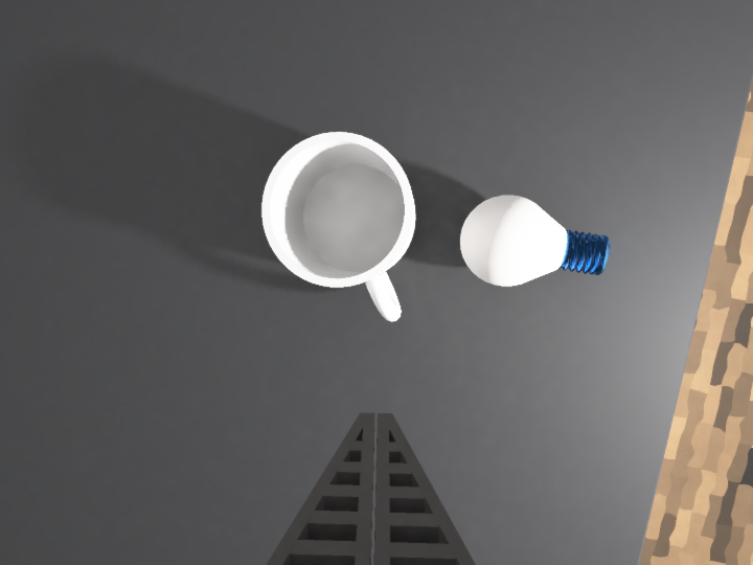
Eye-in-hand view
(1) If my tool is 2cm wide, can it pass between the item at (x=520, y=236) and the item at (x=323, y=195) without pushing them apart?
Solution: yep
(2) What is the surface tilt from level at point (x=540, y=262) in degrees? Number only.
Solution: 42
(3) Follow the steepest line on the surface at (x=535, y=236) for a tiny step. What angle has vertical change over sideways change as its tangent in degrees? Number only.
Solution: 29
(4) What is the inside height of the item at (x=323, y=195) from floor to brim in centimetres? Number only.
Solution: 7
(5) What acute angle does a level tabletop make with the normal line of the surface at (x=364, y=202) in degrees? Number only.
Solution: 90
